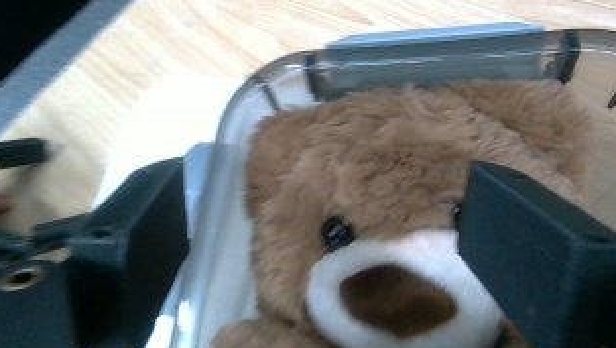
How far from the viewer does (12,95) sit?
1095 mm

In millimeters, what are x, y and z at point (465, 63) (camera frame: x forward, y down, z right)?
(167, -42, 60)

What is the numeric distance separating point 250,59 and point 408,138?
0.758 ft

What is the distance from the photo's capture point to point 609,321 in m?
0.07

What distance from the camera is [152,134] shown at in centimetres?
34.7

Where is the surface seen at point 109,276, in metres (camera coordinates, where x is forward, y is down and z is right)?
(0.070, 0.017, -0.033)

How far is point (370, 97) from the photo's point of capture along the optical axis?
168 millimetres

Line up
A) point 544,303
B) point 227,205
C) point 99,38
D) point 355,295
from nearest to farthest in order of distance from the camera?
1. point 544,303
2. point 355,295
3. point 227,205
4. point 99,38

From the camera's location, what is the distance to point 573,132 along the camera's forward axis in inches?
6.32

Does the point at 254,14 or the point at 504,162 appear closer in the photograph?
the point at 504,162

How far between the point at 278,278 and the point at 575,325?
106mm

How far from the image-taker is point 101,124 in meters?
0.36

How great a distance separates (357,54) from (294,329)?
10.9 centimetres

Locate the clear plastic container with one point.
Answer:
(455, 56)

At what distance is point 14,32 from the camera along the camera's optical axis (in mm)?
1012

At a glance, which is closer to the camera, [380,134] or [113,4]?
[380,134]

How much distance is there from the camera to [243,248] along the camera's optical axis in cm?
17.0

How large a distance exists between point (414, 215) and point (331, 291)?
3.7 centimetres
